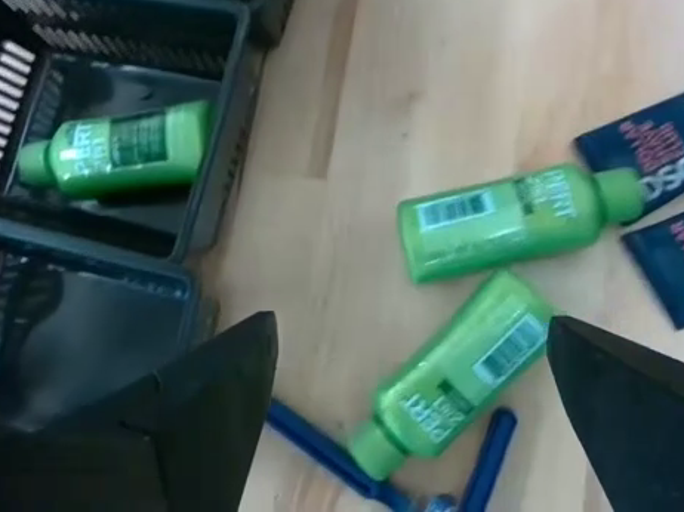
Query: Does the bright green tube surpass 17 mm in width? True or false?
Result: True.
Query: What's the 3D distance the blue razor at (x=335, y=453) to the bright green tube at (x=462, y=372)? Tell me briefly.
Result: Somewhere around 71 mm.
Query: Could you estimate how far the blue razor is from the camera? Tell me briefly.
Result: The blue razor sits about 213 mm away.
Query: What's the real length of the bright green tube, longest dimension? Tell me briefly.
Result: Estimated 99 mm.
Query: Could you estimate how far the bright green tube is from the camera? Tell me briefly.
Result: Close to 190 mm.
